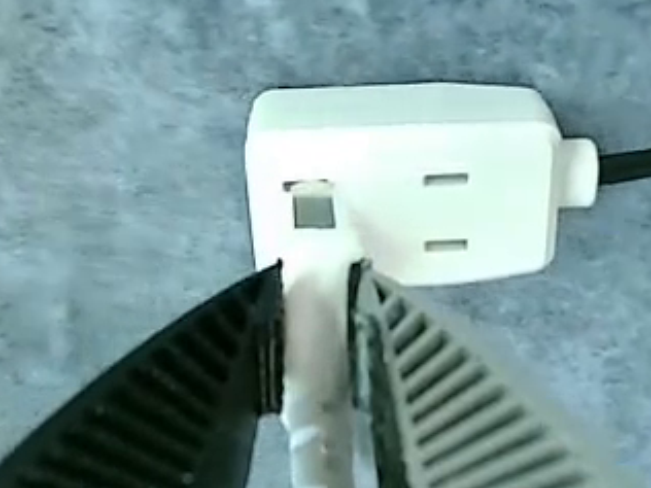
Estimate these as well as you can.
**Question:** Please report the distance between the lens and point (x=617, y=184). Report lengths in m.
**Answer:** Close to 0.154 m.

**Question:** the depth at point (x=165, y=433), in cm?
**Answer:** Looks like 10.0 cm.

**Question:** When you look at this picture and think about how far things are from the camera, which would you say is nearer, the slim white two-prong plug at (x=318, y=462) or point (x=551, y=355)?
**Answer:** I'd say the slim white two-prong plug at (x=318, y=462).

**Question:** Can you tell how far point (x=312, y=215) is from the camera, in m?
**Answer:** That's 0.134 m.

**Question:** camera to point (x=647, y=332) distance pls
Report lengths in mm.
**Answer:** Point (x=647, y=332) sits about 170 mm away.

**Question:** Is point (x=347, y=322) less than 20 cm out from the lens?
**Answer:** Yes.

